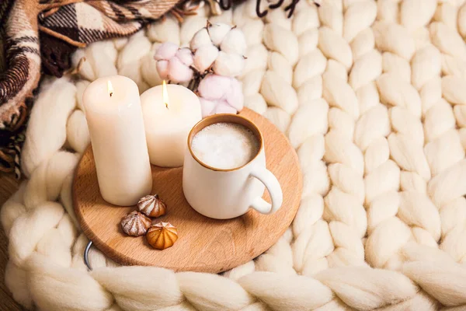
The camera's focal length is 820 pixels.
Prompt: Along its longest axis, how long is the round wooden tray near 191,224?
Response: about 25.4 cm

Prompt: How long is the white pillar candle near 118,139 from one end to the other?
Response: about 14.1 cm

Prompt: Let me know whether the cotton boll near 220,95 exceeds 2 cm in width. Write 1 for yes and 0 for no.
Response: 1

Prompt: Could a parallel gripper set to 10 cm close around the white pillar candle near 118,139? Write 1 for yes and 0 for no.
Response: 1

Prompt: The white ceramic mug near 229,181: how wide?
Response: about 11.2 cm

